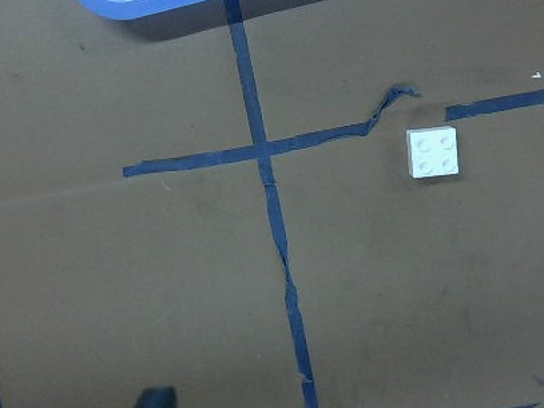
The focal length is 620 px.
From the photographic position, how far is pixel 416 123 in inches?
17.26

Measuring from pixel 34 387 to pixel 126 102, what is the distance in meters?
0.230

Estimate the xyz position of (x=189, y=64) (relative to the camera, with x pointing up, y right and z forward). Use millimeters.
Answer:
(98, -58, 441)

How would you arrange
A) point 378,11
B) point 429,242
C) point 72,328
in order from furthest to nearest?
point 72,328 > point 429,242 > point 378,11

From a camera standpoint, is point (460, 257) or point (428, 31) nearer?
point (428, 31)

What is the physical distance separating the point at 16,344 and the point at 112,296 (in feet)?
0.273

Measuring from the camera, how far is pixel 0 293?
0.482 m

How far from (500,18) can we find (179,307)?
31.3 centimetres

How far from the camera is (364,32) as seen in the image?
0.429 m

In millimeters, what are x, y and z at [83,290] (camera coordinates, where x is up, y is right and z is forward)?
(-64, -140, 477)

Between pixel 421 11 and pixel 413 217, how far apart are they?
0.483 ft

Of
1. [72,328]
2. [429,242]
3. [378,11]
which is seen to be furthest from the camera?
[72,328]

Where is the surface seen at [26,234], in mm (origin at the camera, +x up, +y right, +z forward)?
(-22, -180, 472)

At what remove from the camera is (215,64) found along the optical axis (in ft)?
1.443

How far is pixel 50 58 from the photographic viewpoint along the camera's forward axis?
44.7 centimetres

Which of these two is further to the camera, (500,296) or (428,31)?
(500,296)

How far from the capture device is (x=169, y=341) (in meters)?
0.481

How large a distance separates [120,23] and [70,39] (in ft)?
0.124

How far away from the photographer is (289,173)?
0.451 m

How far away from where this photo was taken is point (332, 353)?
475 mm

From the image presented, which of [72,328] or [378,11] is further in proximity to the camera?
[72,328]

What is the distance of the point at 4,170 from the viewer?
464 millimetres

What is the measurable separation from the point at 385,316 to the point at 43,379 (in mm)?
264
